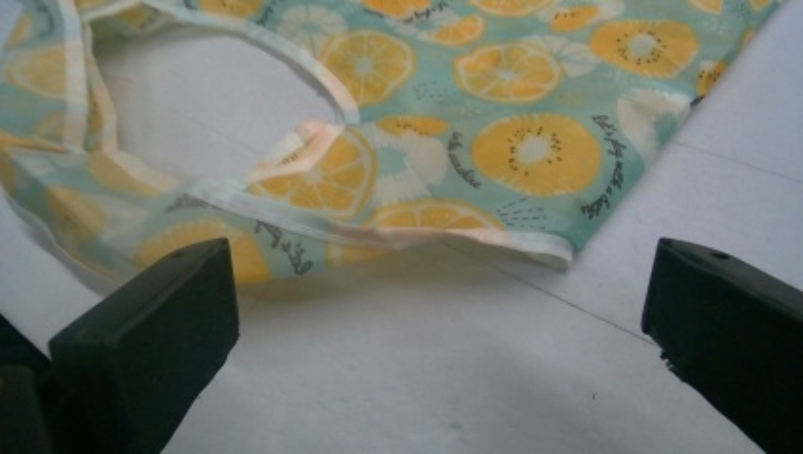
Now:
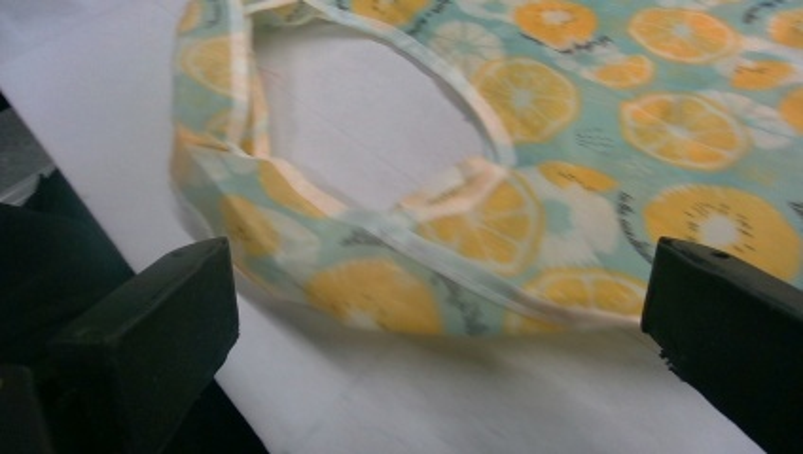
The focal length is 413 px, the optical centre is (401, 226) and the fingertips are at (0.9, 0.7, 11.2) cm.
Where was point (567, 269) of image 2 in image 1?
[399, 204]
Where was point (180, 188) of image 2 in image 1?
[11, 195]
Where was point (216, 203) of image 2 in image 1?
[42, 199]
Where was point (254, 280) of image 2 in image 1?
[91, 267]
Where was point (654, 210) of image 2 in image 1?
[480, 142]
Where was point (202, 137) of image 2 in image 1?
[27, 140]
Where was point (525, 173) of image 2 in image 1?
[361, 128]
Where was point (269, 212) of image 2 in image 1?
[99, 198]
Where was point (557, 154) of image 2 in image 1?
[396, 109]
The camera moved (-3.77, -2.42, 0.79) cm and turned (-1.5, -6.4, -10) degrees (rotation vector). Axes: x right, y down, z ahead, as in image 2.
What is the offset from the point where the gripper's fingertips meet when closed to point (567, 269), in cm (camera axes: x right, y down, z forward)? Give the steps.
In image 1: (399, 204)
Lens distortion: small
With the camera's turn undone = (399, 204) rotated by (1.5, 6.4, 10) degrees = (450, 197)
Parallax in x = 450 − 567 = -117 px
Pixels from centre = 450 − 401 = 49 px
Depth = (focal length × move right − pixels from centre × move ahead) / parallax = (413 × (-3.77) − 49 × 0.79) / (-117) = (-1557.01 − 38.71) / (-117) = -1595.72 / (-117) = 13.6 cm
Right of the camera = (x − centre x) × depth / focal length = (567 − 401) × 13.6 / 413 = 5.5 cm
Down from the camera = (y − centre y) × depth / focal length = (269 − 226) × 13.6 / 413 = 1.4 cm
Offset = (right, down, depth) − fingertips = (5.5, 1.4, 13.6) − (0.9, 0.7, 11.2) = (4.6, 0.7, 2.4) cm
Is that point where the fingertips would close? no
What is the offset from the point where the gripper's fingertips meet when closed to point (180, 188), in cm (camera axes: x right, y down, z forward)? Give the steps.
In image 1: (11, 195)
Lens distortion: small
With the camera's turn undone = (11, 195) rotated by (1.5, 6.4, 10) degrees = (100, 130)
Parallax in x = 100 − 180 = -80 px
Pixels from centre = 100 − 401 = -301 px
Depth = (focal length × move right − pixels from centre × move ahead) / parallax = (413 × (-3.77) − (-301) × 0.79) / (-80) = (-1557.01 − (-237.79)) / (-80) = -1319.22 / (-80) = 16.5 cm
Right of the camera = (x − centre x) × depth / focal length = (180 − 401) × 16.5 / 413 = -8.8 cm
Down from the camera = (y − centre y) × depth / focal length = (188 − 226) × 16.5 / 413 = -1.5 cm
Offset = (right, down, depth) − fingertips = (-8.8, -1.5, 16.5) − (0.9, 0.7, 11.2) = (-9.7, -2.2, 5.3) cm
Is that point where the fingertips would close? no
